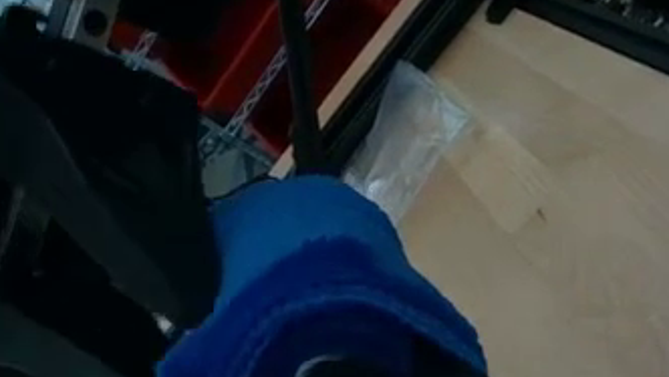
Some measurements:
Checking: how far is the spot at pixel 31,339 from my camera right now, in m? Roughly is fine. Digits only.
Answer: 0.14
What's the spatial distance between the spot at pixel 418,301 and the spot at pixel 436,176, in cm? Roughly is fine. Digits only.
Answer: 39
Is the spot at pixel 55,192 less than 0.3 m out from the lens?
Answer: Yes
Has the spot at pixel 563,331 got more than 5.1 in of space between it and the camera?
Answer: Yes
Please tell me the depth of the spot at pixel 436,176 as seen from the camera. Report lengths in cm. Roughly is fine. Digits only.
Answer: 48
